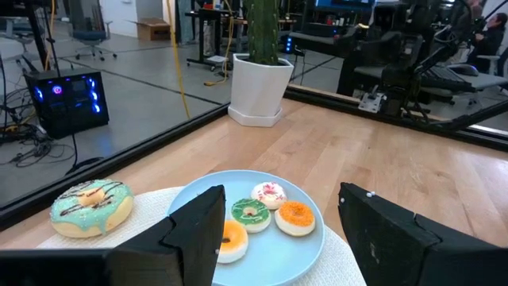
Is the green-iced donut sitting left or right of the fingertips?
left
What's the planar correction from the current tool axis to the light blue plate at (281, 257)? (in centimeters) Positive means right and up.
[+1.7, -15.8]
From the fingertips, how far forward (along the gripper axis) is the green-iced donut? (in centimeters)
17.2
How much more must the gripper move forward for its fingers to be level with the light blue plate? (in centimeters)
12.9
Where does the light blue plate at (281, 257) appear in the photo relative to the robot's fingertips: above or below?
below
